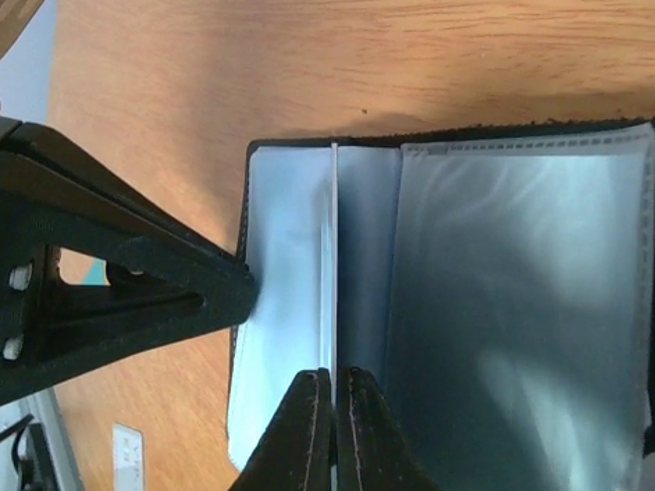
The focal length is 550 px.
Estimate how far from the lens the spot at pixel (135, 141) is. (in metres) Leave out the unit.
0.304

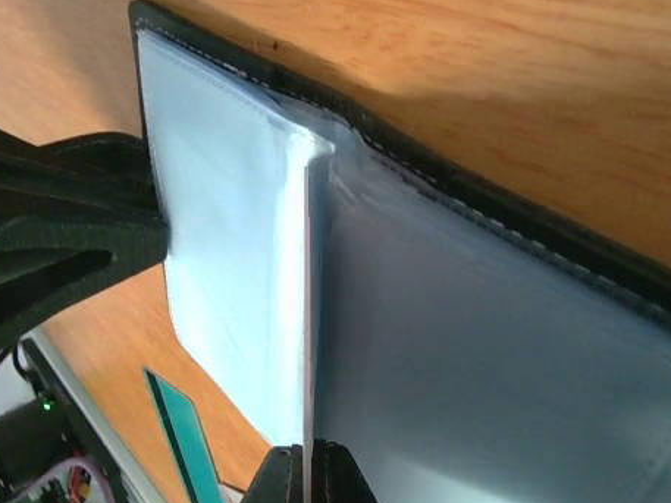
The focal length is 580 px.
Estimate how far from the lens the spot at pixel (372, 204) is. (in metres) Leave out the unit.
0.093

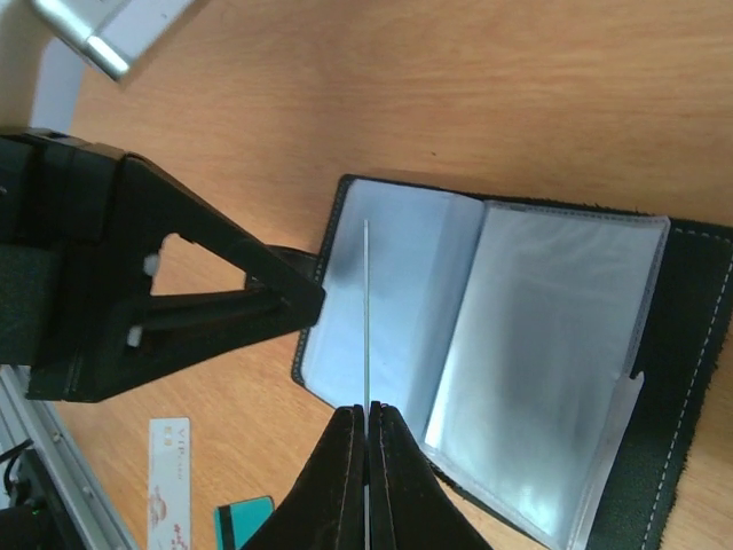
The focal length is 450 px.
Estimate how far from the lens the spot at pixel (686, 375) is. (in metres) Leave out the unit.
0.122

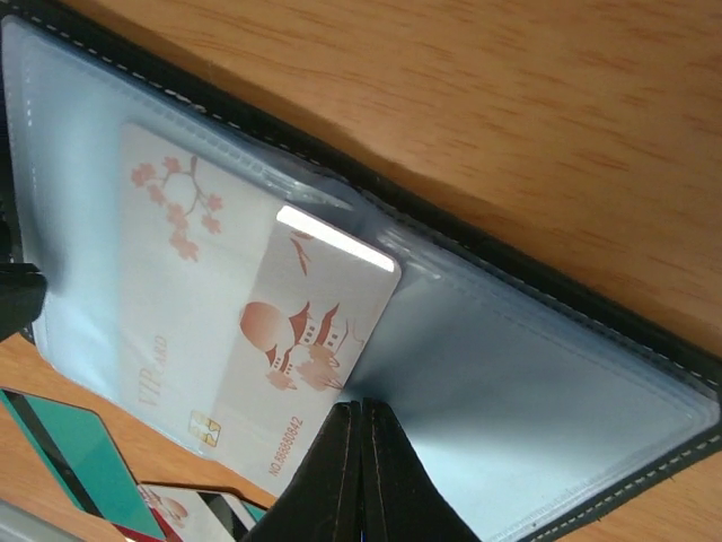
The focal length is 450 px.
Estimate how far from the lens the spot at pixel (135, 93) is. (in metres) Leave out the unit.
0.074

